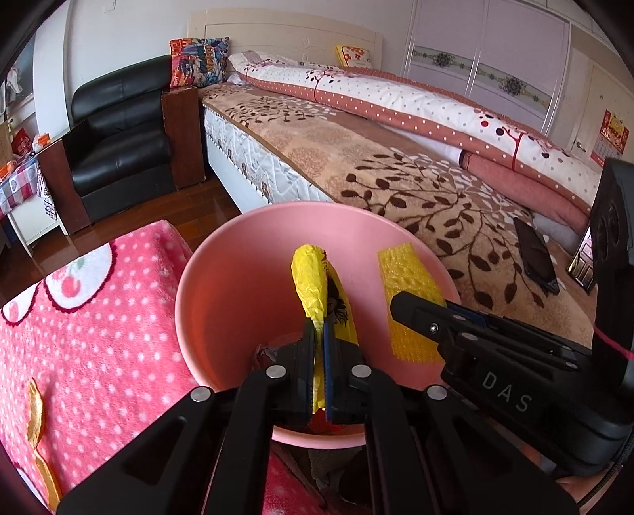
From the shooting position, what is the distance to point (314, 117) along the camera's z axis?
0.560 metres

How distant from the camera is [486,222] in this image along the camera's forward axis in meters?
0.295

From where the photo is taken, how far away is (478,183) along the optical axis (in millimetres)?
385

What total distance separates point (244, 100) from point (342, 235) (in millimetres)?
811

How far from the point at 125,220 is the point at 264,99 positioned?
0.903 meters

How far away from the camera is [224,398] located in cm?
6.9

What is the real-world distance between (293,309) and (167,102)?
112.5 centimetres

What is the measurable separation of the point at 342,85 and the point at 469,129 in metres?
0.401

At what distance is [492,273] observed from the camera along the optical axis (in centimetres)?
23.5

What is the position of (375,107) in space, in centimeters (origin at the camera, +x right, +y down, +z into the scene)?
(14.2, -38.4, 51.0)

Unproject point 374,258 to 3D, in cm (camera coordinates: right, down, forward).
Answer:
(6.3, -0.2, 26.9)

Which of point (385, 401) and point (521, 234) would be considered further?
point (521, 234)

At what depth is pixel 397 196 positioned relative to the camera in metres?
0.325

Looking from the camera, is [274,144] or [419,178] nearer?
[419,178]

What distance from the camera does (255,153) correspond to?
594mm

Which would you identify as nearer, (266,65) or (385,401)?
(385,401)

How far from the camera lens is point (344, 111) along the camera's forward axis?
626mm

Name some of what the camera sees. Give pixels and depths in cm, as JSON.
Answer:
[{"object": "yellow wrapper", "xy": [313, 285], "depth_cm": 12.6}]
